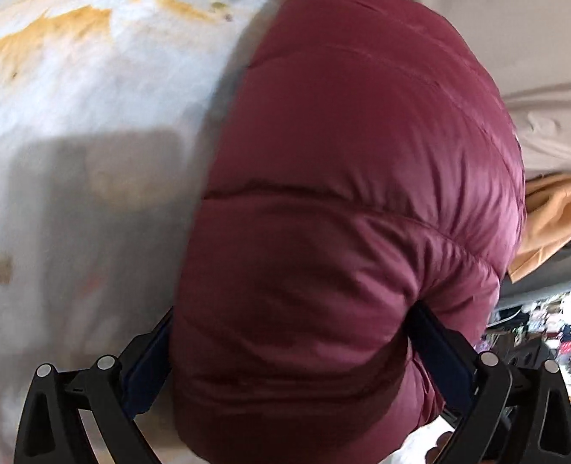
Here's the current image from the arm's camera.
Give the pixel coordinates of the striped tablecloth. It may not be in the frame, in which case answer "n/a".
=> n/a
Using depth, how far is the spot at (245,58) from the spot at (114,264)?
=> approx 14.0cm
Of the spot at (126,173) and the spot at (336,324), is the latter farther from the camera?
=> no
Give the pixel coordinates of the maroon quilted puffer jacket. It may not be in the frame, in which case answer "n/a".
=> (360,164)
